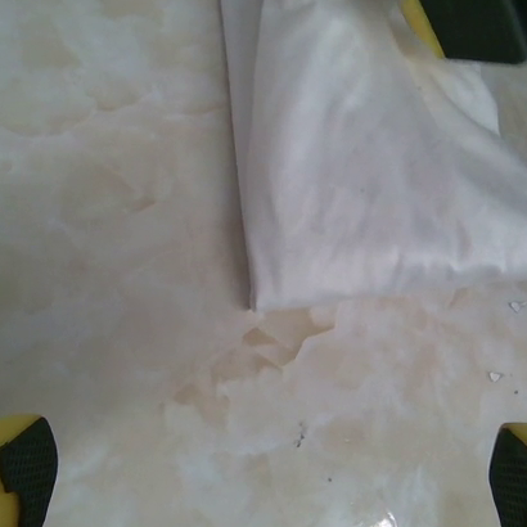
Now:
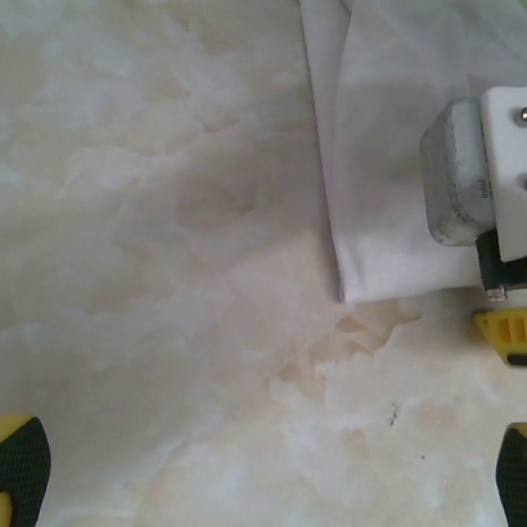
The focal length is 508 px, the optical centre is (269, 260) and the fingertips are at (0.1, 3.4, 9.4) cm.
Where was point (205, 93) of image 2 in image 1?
[99, 62]
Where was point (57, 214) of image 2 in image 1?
out of view
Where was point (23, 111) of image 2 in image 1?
out of view
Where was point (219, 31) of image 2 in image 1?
out of view
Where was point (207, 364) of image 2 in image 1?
[91, 388]
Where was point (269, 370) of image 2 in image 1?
[164, 393]
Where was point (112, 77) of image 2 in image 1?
out of view
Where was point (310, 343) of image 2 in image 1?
[212, 360]
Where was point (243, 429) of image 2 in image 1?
[131, 464]
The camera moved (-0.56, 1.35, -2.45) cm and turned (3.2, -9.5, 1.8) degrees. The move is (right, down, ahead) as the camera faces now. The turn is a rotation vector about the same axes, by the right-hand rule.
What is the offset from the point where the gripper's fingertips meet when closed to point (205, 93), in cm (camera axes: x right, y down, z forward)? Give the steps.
Same point in image 1: (99, 62)
Lens distortion: small
Corrected for the turn = (99, 62) rotated by (-3.2, 9.5, -1.8) degrees = (186, 105)
Parallax in x = 186 - 205 = -19 px
Pixels from centre = 186 - 269 = -83 px
Depth = (focal length * move right - pixels from centre * move ahead) / parallax = (508 * (-0.56) - (-83) * (-2.45)) / (-19) = (-284.48 - 203.35) / (-19) = -487.83 / (-19) = 25.7 cm
Right of the camera = (x - centre x) * depth / focal length = (205 - 269) * 25.7 / 508 = -3.2 cm
Down from the camera = (y - centre y) * depth / focal length = (93 - 260) * 25.7 / 508 = -8.4 cm
Offset = (right, down, depth) - fingertips = (-3.2, -8.4, 25.7) - (0.1, 3.4, 9.4) = (-3.3, -11.8, 16.3) cm
Would closing now pinch that exact spot? no
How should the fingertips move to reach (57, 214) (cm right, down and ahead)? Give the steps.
Same point in image 1: out of view, so can't triangulate
Estimated depth ~ 20.1 cm
Right of the camera = (x - centre x) * depth / focal length = (57 - 269) * 20.1 / 508 = -8.4 cm
Down from the camera = (y - centre y) * depth / focal length = (214 - 260) * 20.1 / 508 = -1.8 cm
Offset = (right, down, depth) - fingertips = (-8.4, -1.8, 20.1) - (0.1, 3.4, 9.4) = (-8.5, -5.2, 10.7) cm
Would closing now pinch that exact spot? no
